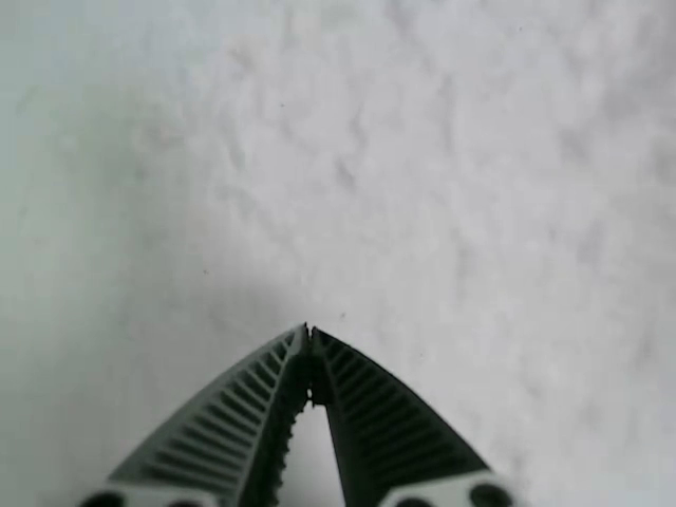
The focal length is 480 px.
Guess how far the surface at (x=324, y=463) is from the lens. (in centimeters) No need to be exact. Use a full sentence. Looking through the camera, the surface at (x=324, y=463) is about 14 cm away.
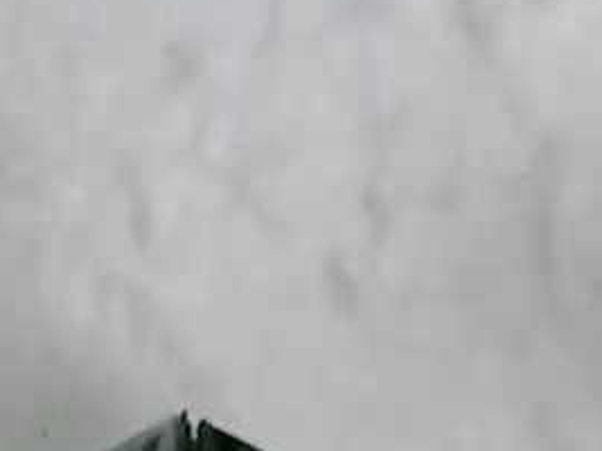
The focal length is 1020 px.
Guess how far the surface at (x=233, y=89) is from the lens. (in centimeters) No need to be exact. Use a full sentence. Looking through the camera, the surface at (x=233, y=89) is about 17 cm away.
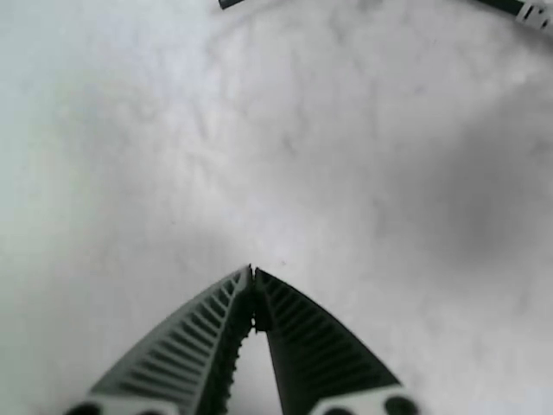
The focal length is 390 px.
Guess how far the surface at (x=53, y=192) is from the lens. (in centimeters) No need to be exact. Use a full sentence. Looking through the camera, the surface at (x=53, y=192) is about 16 cm away.
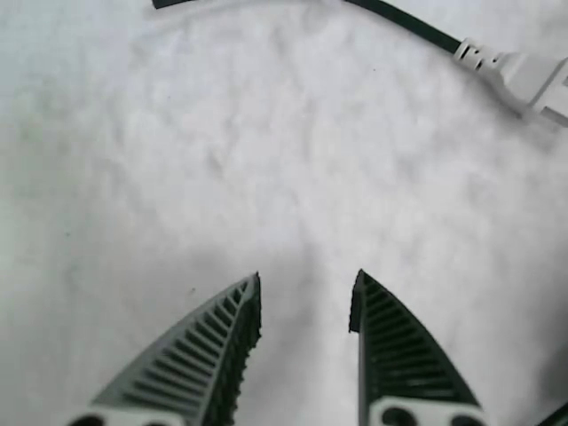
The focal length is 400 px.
Guess how far the surface at (x=477, y=197) is from the lens. (in centimeters) No need to be exact. Use a full sentence. Looking through the camera, the surface at (x=477, y=197) is about 13 cm away.
